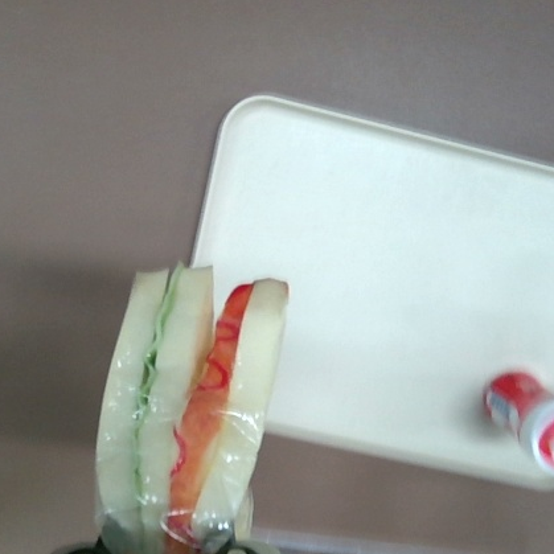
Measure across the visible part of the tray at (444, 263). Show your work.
Actual size: about 27.1 cm
Opposite edges: (378, 456), (457, 143)
Size in the image = sqrt((457 - 378)^2 + (456 - 143)^2) = 323 px
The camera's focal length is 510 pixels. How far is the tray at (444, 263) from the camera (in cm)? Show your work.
Distance = focal length * actual size / size in the image = 510 * 27.1 / 323 = 42.8 cm
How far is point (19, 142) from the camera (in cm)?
40.3
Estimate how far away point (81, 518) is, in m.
0.48
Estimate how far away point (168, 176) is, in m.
0.41
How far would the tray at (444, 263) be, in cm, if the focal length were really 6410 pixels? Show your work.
Distance = focal length * actual size / size in the image = 6410 * 27.1 / 323 = 537.8 cm
